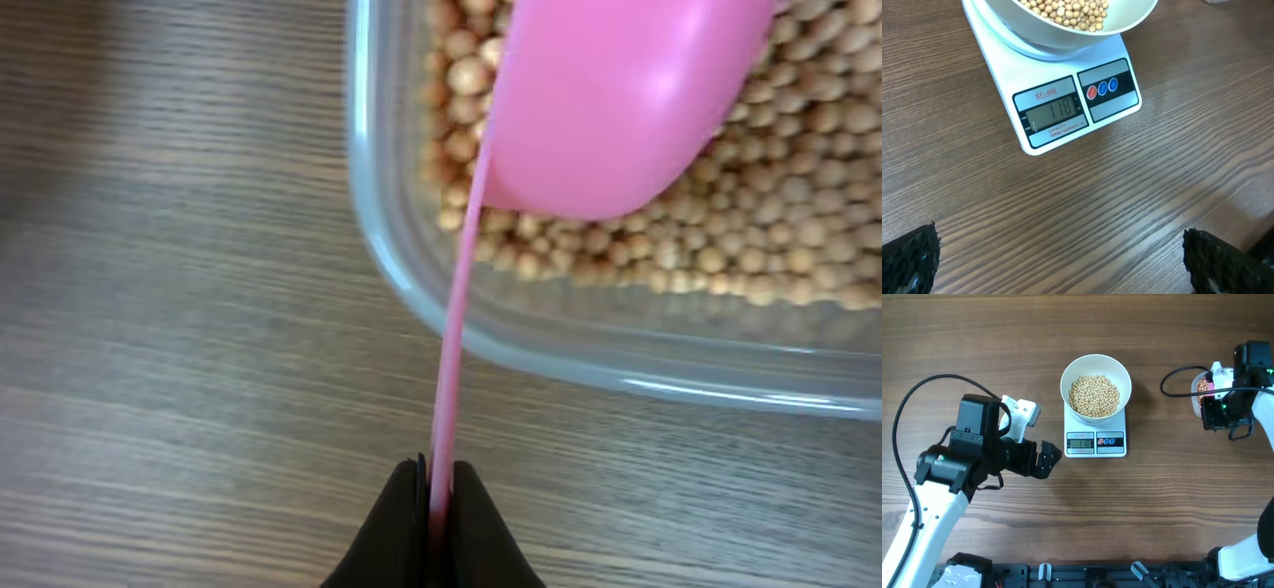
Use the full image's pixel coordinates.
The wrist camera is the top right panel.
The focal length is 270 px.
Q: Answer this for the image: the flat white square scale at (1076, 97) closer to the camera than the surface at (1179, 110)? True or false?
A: true
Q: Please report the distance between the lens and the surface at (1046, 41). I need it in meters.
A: 0.211 meters
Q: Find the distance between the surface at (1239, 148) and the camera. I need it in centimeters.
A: 39.6 centimeters
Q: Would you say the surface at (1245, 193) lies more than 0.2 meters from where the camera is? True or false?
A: true
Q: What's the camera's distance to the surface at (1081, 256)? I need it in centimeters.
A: 27.8 centimeters
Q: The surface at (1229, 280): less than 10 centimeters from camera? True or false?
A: true
